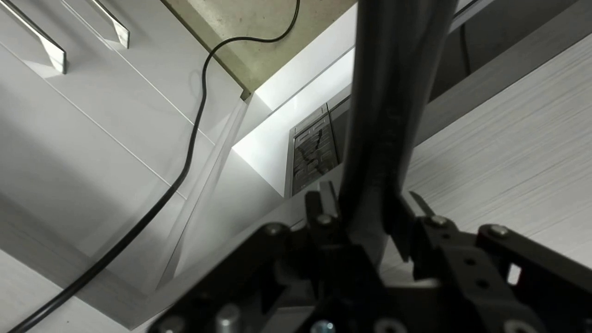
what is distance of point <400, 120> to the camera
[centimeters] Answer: Point <400, 120> lies at roughly 11.7 centimeters from the camera.
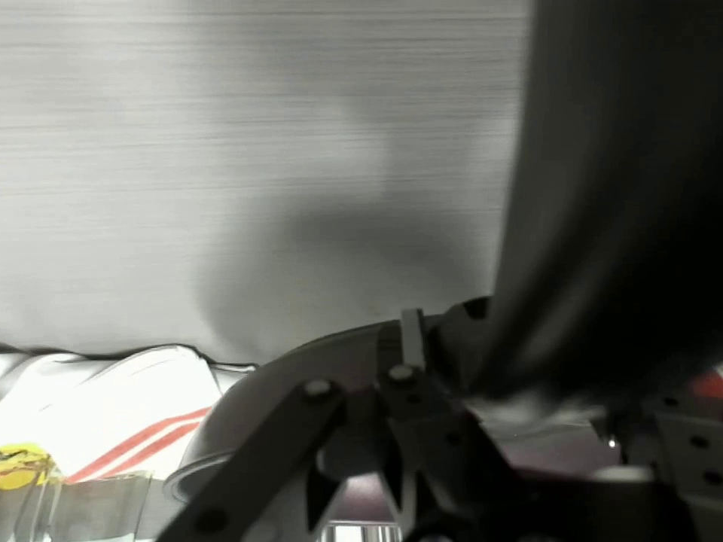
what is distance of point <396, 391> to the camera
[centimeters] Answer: Point <396, 391> lies at roughly 11.6 centimeters from the camera.
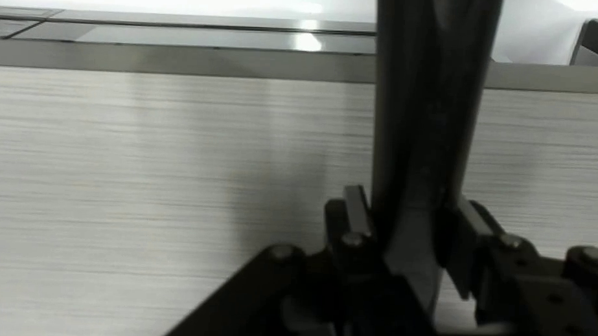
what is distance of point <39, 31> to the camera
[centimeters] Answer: Point <39, 31> lies at roughly 50.4 centimeters from the camera.
